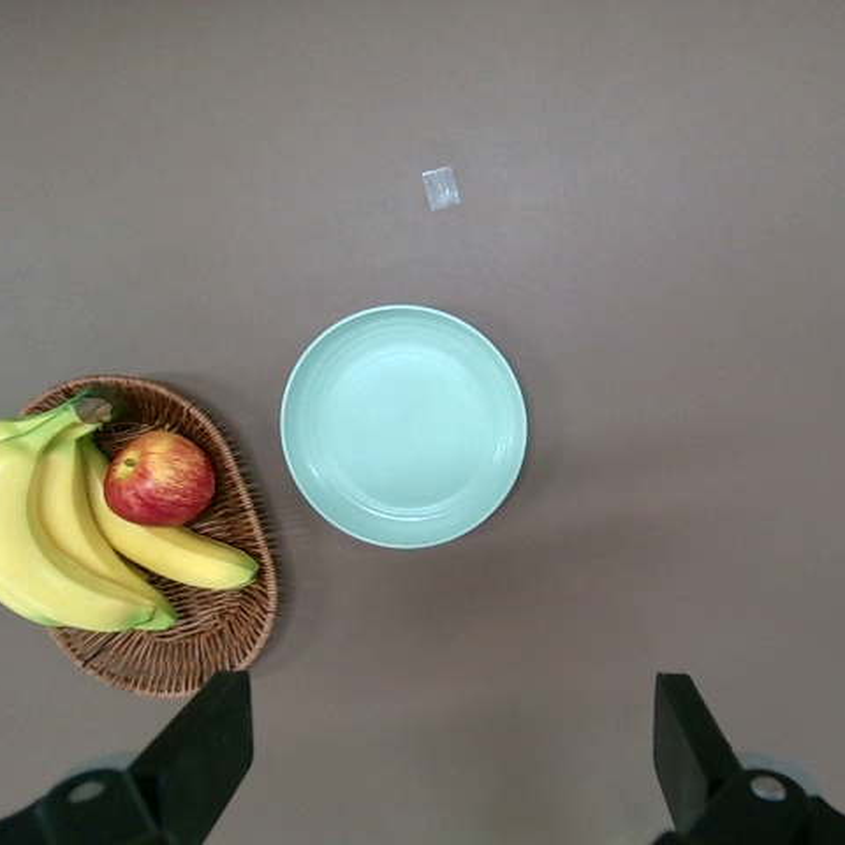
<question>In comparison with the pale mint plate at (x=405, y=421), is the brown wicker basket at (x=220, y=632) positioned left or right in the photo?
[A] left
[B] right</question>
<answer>[A]</answer>
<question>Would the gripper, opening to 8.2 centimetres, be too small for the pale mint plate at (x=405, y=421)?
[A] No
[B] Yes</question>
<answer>[B]</answer>
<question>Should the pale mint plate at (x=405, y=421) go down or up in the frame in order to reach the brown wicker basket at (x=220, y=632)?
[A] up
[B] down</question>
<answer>[B]</answer>
